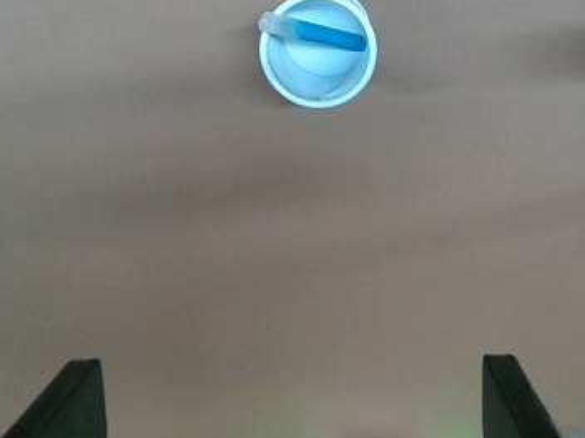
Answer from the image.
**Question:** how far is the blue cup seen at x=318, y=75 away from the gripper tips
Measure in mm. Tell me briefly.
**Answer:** 433 mm.

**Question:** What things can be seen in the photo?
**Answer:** A light blue round container, a blue marker-like object, a plain brownish-grey surface and two dark gripper fingers are in view.

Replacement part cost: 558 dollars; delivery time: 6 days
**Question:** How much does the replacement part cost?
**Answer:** The replacement part costs 558 dollars.

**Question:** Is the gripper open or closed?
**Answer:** It is open.

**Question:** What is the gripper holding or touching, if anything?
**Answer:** Nothing.

